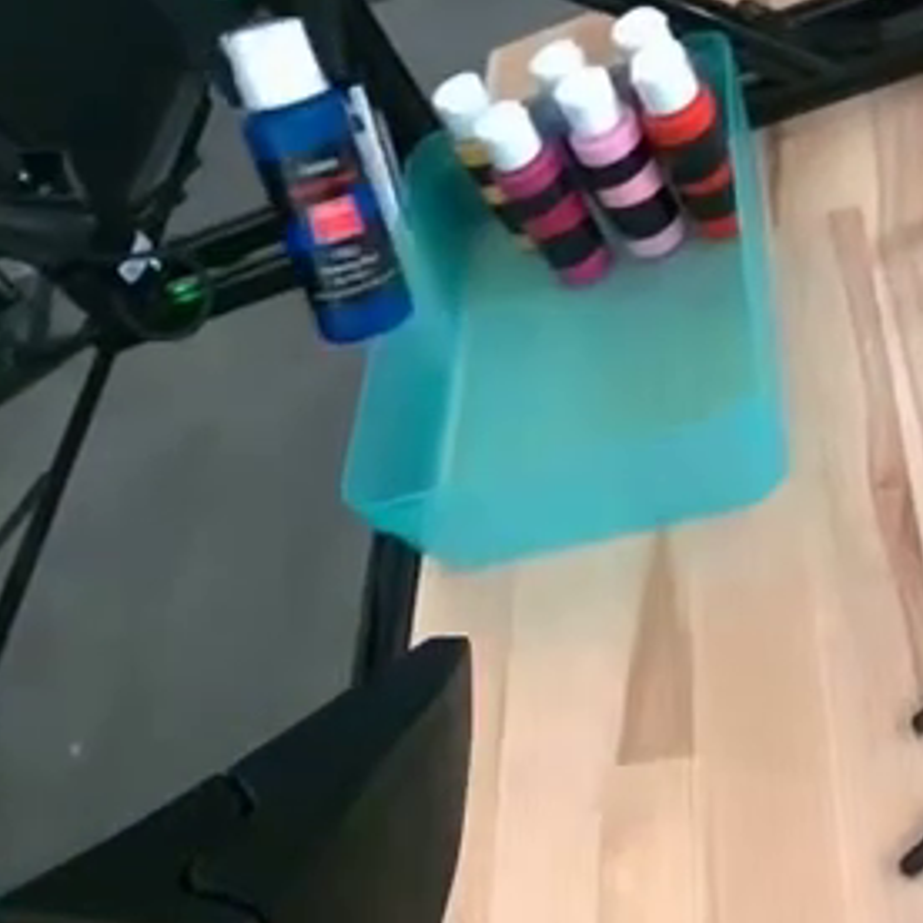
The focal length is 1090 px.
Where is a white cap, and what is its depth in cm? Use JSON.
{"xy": [262, 48], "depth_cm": 31.6}
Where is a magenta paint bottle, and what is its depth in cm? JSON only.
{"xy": [606, 138], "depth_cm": 51.0}
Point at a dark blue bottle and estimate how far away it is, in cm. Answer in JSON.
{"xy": [302, 138], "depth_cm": 32.7}
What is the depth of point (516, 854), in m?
0.409
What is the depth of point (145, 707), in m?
1.769
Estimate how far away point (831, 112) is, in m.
0.580
